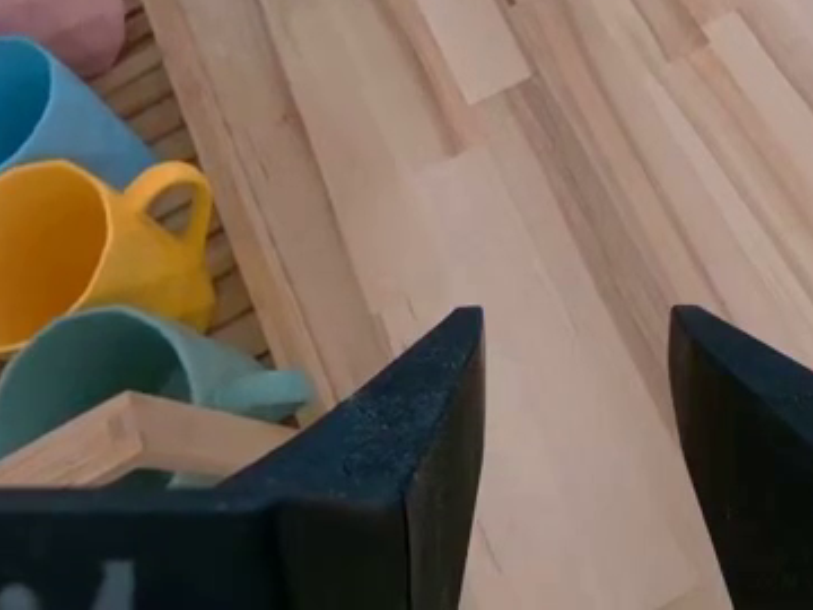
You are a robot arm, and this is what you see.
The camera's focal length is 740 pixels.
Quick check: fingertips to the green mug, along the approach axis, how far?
Approximately 17.5 centimetres
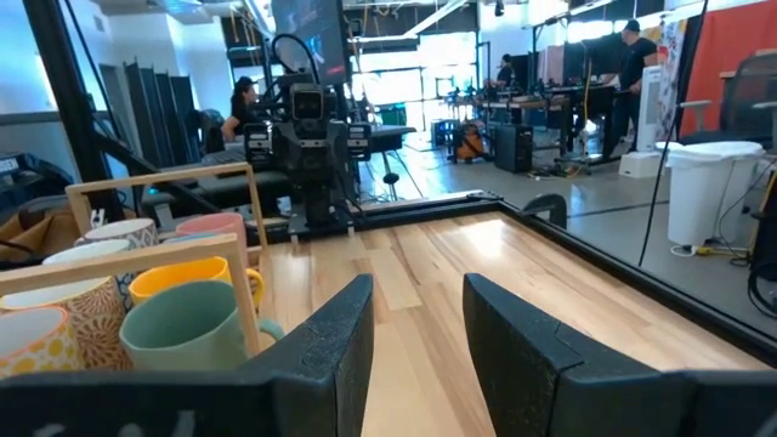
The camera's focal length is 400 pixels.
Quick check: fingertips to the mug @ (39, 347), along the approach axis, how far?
Approximately 12.9 centimetres
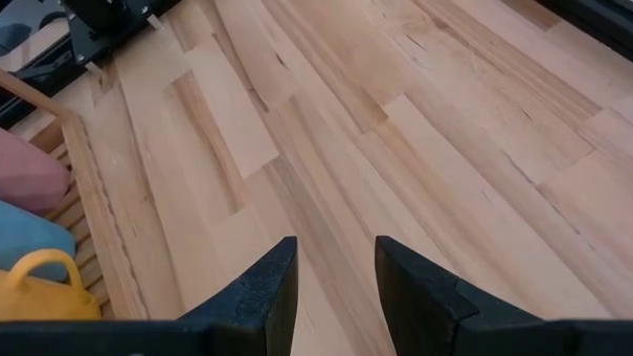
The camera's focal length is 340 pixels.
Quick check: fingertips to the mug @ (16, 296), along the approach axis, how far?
Approximately 9.7 centimetres
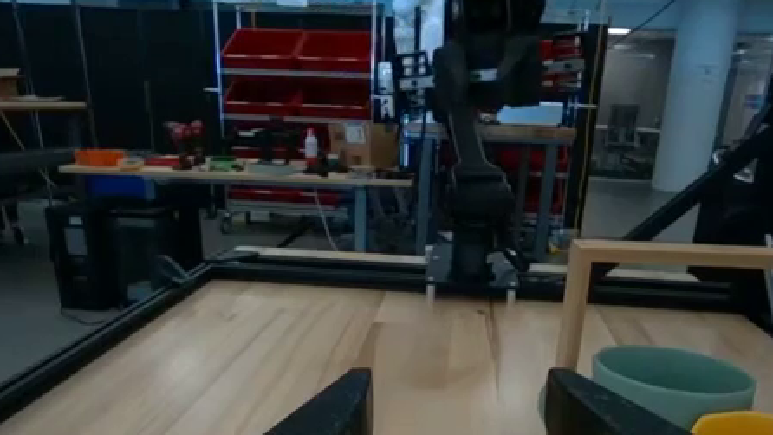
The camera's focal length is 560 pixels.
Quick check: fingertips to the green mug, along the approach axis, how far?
Approximately 15.6 centimetres
